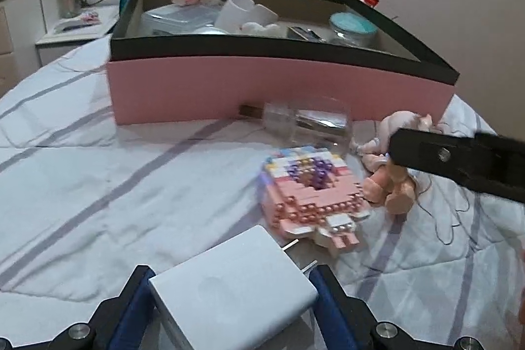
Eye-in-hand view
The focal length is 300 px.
Input: Suppose the white charger block located at (232,296) stays put and the pink brick model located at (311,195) gets nudged away from it. Seen from the camera, does the pink brick model slide right or left?
Output: Right
Input: For a person standing opposite the camera and facing it, which side of the pink brick model is the white charger block located at (232,296) on from their point of view, right or left?
Output: Right
Input: Cutting away the image from the top down, is the white charger block located at (232,296) gone before the pink brick model?
Output: No
Input: If pixels are streamed from the bottom row upward, does the pink brick model arrive before the white charger block located at (232,296)?
Output: No
